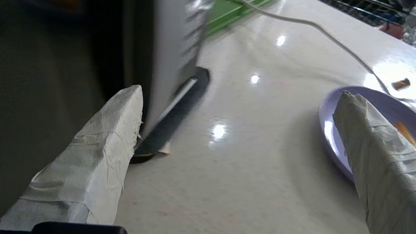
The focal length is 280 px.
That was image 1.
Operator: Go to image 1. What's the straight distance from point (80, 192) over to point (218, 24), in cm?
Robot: 44.7
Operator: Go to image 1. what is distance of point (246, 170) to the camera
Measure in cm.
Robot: 33.9
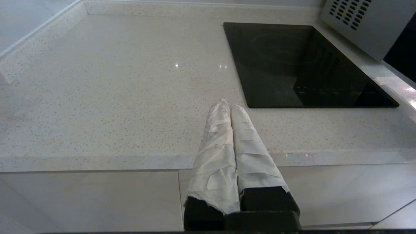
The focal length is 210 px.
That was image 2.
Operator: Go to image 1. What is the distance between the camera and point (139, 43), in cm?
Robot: 15.8
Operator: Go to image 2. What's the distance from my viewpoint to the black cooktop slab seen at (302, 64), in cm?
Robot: 51.1
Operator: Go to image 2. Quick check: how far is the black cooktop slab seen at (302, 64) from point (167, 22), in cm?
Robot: 43.2
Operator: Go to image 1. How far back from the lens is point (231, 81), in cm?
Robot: 42.8
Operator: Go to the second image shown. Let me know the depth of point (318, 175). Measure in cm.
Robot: 35.9
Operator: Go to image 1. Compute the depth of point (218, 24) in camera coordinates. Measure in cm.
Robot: 48.0
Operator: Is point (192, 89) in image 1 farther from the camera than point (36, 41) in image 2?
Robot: Nope.
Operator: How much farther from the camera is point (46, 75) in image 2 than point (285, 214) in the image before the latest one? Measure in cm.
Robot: 11.6
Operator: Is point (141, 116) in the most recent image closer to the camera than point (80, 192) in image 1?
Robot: Nope.
